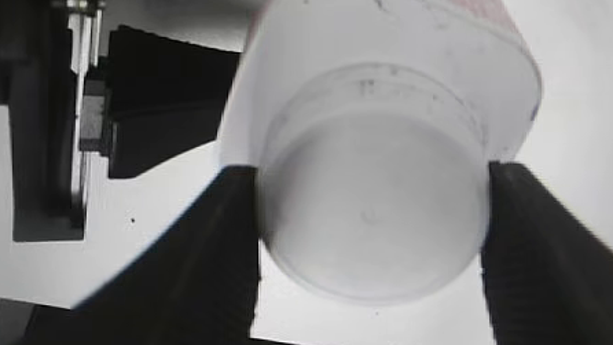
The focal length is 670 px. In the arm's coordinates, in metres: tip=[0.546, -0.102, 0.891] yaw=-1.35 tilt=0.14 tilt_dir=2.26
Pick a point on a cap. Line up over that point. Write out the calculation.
Cap: at (366, 204)
Spot straight below the gripper: (374, 215)
Gap right in the picture ≈ -0.001 m
Gap up in the picture ≈ 0.009 m
Picture right, in the arm's axes = (cos(yaw), sin(yaw)) = (cos(-1.35), sin(-1.35)) = (0.219, -0.976)
Picture up, in the arm's axes = (-sin(yaw), cos(yaw)) = (0.976, 0.219)
Move = gap right * picture right + gap up * picture up = -0.001 * (0.219, -0.976) + 0.009 * (0.976, 0.219) = (0.009, 0.003) m
New position = tip + move = (0.546, -0.102) + (0.009, 0.003) = (0.555, -0.099) m
Length of the move = sqrt(0.009^2 + 0.003^2) = 0.009 m
Already lined up (within 0.02 m)? 0.009 < 0.02, so yes
